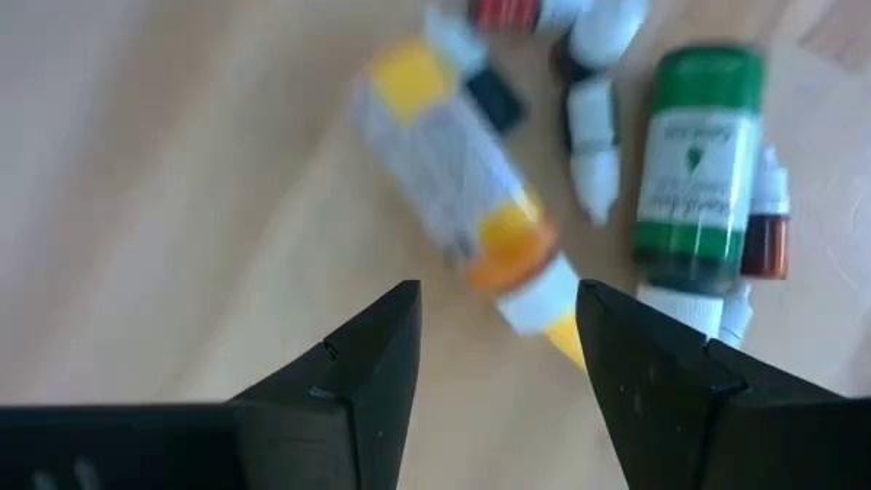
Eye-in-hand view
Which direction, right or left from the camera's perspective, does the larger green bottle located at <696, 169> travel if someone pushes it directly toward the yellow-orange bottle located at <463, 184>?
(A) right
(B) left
B
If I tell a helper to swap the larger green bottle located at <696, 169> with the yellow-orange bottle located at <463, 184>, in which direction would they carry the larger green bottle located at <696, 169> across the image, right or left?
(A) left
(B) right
A
